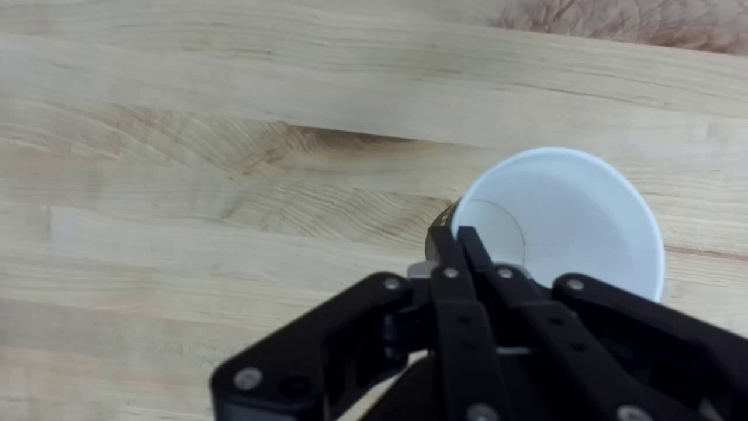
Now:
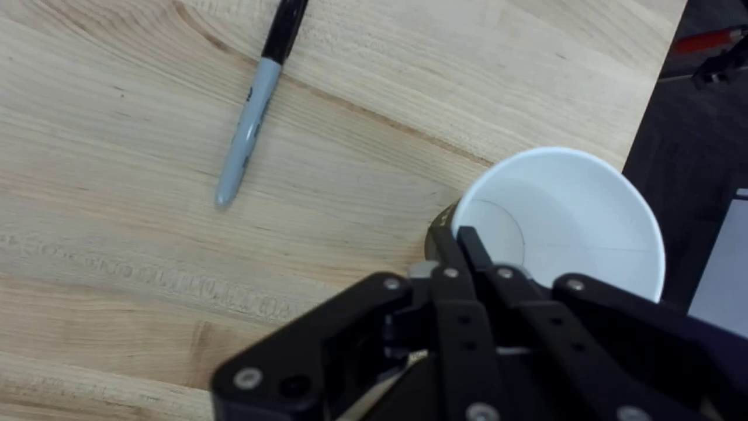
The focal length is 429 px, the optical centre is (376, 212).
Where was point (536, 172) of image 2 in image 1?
moved
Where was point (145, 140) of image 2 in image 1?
hidden
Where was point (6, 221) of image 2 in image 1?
hidden
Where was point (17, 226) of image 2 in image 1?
hidden
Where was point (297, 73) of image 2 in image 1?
hidden
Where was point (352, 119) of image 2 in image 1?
hidden
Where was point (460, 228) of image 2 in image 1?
on the gripper
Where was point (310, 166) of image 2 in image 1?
hidden
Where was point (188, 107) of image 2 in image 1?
hidden
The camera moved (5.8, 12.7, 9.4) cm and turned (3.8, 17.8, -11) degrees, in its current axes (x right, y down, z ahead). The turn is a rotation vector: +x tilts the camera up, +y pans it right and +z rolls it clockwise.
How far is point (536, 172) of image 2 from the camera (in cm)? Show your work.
In image 1: it moved, so can't triangulate
Depth ~ 19.2 cm
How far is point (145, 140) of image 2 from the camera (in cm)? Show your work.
In image 1: hidden, so can't triangulate
Depth ~ 23.8 cm
